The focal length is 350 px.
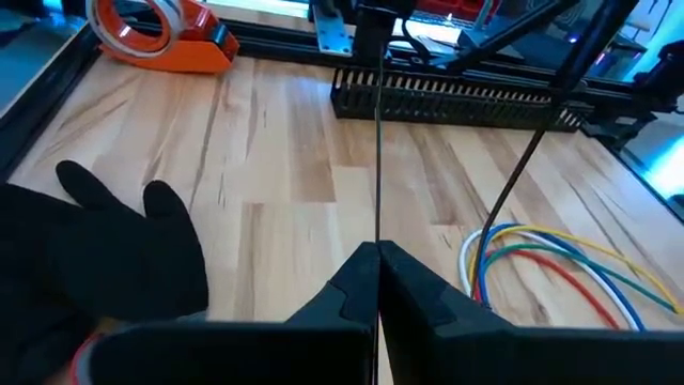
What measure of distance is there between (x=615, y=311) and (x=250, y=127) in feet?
1.35

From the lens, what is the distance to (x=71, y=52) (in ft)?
1.31

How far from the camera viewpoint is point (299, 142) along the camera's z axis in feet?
1.29

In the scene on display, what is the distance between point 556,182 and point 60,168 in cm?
53.7

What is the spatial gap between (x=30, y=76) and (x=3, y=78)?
2.0cm

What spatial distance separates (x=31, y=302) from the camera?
7.78 inches

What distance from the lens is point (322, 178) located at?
1.190 feet

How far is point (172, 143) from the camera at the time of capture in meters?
0.35

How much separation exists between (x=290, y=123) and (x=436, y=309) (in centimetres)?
38.0

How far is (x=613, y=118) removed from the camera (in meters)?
0.65

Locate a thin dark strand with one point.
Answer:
[378,160]

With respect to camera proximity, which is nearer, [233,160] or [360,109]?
[233,160]

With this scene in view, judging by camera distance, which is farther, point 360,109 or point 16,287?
point 360,109

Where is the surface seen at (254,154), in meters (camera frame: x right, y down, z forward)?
(-0.096, -0.044, 0.366)

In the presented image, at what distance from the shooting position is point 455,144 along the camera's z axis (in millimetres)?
462

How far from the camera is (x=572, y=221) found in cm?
39.6

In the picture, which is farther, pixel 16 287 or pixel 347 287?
pixel 16 287

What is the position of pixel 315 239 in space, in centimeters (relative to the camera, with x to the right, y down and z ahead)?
(-2.6, 3.8, 30.7)
